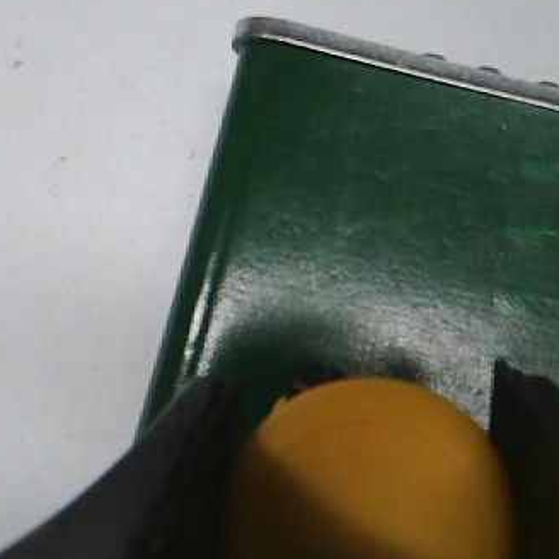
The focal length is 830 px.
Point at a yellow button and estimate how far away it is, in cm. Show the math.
Position in the image: (370, 518)
Edge pixels: (227, 533), (512, 533)
Size in pixels = 512 - 227 = 285 px
Physical size ≈ 3.7 cm
Depth = focal length × physical size / size in pixels = 830 × 3.7 / 285 = 10.8 cm
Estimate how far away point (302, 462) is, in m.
0.110
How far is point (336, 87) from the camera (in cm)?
18.8
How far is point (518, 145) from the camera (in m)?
0.190
